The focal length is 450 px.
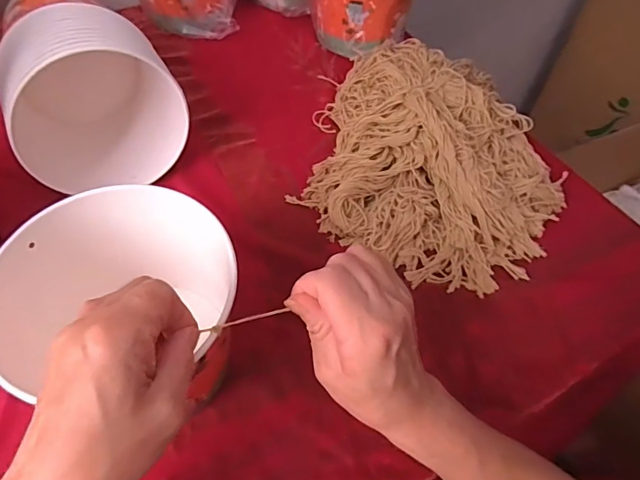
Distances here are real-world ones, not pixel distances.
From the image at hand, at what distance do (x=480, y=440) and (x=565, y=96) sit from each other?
61.42 inches

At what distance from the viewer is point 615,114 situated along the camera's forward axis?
1398 mm

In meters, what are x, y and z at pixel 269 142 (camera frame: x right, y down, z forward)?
(-0.065, -0.124, 0.574)

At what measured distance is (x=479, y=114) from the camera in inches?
20.44

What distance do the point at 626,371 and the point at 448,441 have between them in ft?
1.646

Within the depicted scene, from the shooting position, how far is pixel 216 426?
36.8 cm

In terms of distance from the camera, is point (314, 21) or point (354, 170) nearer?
point (354, 170)

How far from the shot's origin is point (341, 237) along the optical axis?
0.488m

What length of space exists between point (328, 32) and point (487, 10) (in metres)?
1.301

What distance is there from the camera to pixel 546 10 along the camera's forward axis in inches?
59.14

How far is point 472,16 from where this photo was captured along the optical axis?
175.1 cm

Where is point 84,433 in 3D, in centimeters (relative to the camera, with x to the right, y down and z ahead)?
(-10.2, 8.4, 19.2)

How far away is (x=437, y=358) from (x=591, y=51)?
1.409 m

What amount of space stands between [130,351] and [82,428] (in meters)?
0.037

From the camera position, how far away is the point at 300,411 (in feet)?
1.233

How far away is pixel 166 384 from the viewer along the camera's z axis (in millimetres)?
221

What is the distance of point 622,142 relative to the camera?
1.200 metres

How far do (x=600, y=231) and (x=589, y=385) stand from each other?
0.326 m

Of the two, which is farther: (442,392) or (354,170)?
(354,170)

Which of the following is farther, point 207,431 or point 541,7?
point 541,7

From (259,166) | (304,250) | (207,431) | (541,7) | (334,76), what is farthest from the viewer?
(541,7)

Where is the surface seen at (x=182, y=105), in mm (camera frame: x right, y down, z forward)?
(-145, -141, 470)

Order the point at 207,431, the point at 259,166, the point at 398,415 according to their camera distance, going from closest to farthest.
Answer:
the point at 398,415
the point at 207,431
the point at 259,166
